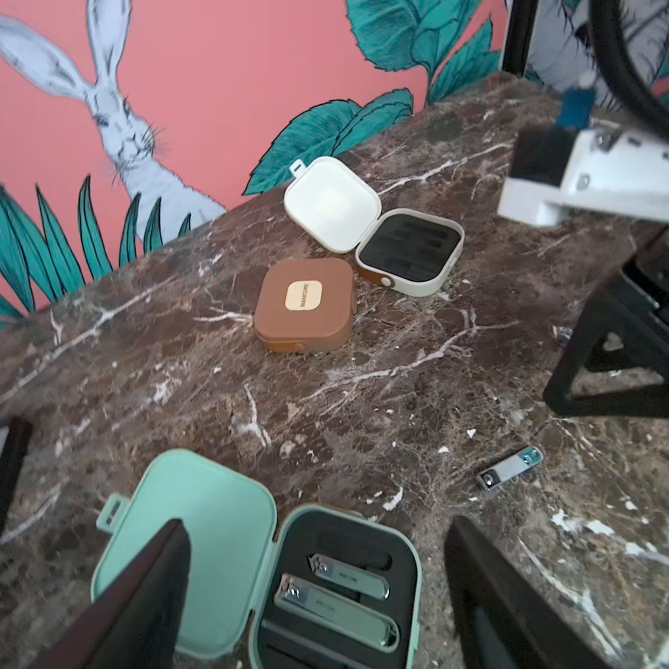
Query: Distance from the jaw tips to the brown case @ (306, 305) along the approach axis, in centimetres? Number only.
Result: 31
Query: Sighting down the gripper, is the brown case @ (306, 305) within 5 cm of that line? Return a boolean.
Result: false
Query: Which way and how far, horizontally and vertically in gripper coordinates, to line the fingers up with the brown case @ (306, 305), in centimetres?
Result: left by 1 / down by 8
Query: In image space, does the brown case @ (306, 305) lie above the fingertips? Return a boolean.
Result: true
